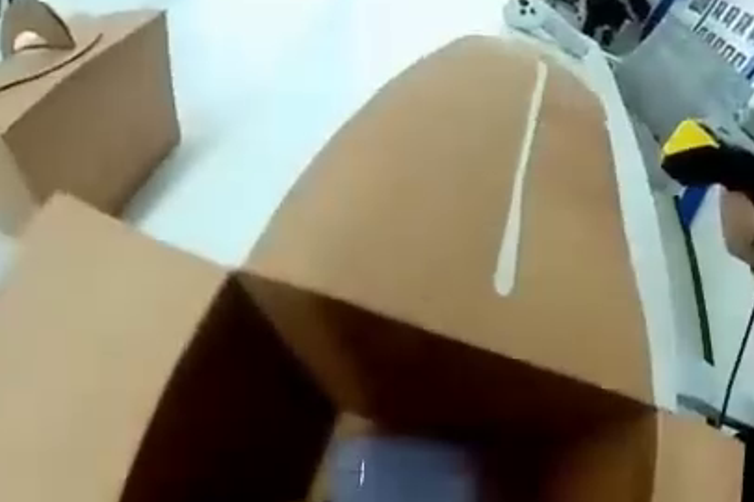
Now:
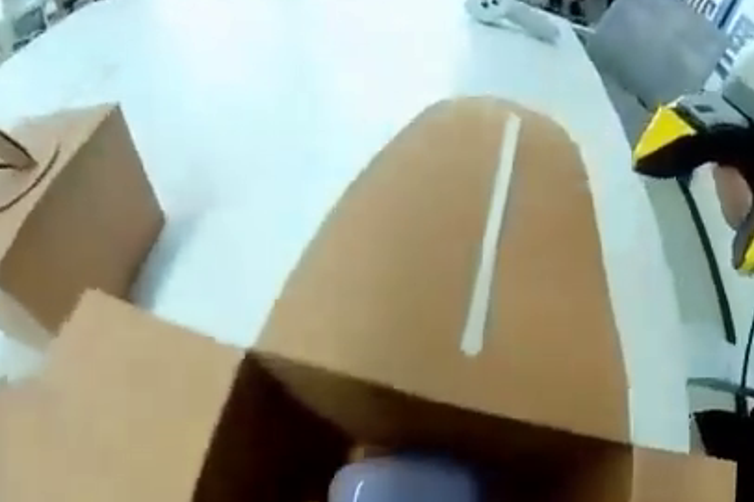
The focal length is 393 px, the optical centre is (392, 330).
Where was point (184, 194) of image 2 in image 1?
[201, 120]
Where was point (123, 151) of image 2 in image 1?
[158, 57]
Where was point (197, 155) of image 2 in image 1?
[222, 90]
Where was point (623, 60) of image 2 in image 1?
[644, 95]
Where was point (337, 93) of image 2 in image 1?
[368, 60]
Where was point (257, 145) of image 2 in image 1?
[283, 91]
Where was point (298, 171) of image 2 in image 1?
[320, 119]
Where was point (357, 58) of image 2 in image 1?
[392, 34]
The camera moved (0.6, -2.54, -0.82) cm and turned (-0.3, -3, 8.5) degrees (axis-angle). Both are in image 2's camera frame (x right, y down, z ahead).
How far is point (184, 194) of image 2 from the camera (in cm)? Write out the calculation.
Match in image 1: (201, 120)
Lens distortion: too large to triangulate
Depth: about 20.3 cm
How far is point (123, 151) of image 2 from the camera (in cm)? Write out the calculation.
Match in image 1: (158, 57)
Lens distortion: too large to triangulate
Depth: about 13.7 cm
